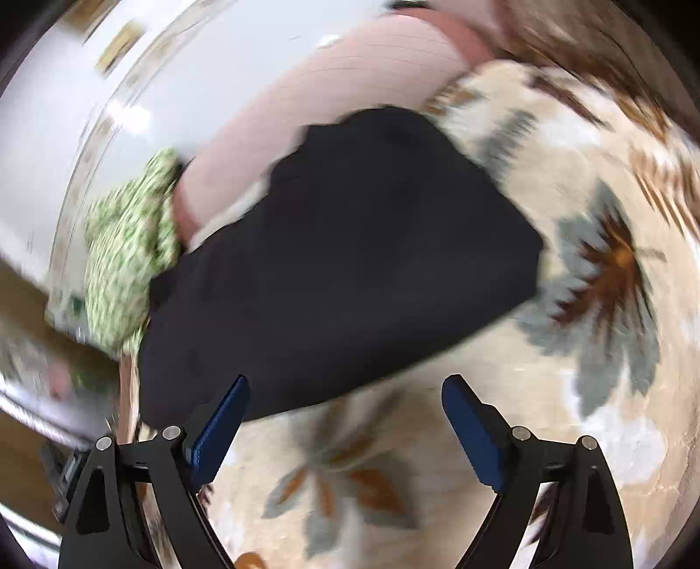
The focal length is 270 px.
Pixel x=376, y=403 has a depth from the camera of 18.5 cm.
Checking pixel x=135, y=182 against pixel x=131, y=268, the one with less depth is pixel x=131, y=268.
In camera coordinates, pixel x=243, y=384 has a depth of 10.1 cm.
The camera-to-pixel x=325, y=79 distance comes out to 36.2 cm.
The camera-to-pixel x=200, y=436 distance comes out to 6.6 cm.
